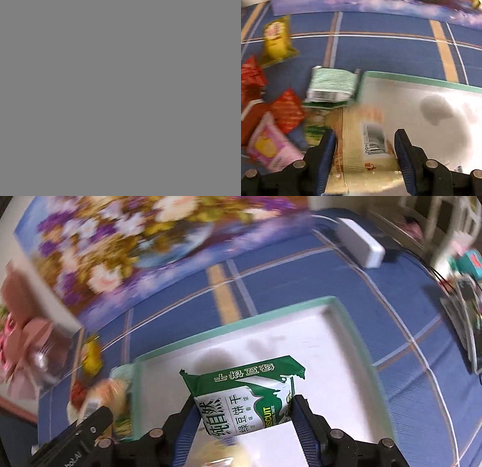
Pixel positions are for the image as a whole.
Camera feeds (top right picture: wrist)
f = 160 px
The beige snack packet located at x=364, y=145 from pixel x=351, y=69, distance?
173 mm

Of pixel x=388, y=126 and the beige snack packet located at x=364, y=145, which is a longer way from the camera?
pixel x=388, y=126

Which is further off, pixel x=351, y=69 or pixel x=375, y=149?
pixel x=351, y=69

How far away does pixel x=266, y=64 sit from the point where this was shot?
237 mm

